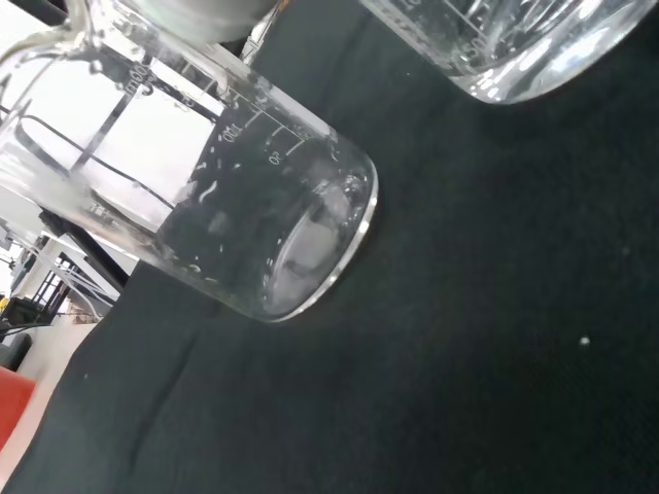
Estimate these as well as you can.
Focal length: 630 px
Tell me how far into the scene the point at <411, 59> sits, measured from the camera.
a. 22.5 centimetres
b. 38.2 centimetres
a

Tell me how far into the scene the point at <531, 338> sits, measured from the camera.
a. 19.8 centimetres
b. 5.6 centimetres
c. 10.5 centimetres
c

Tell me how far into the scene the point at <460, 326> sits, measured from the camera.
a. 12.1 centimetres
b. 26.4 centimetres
a

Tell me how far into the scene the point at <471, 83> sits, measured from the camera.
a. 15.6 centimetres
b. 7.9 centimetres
a

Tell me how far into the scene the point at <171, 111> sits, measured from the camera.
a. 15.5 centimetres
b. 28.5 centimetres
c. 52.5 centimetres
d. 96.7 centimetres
a

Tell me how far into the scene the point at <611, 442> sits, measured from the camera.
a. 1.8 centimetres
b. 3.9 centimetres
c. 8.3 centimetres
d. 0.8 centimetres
c

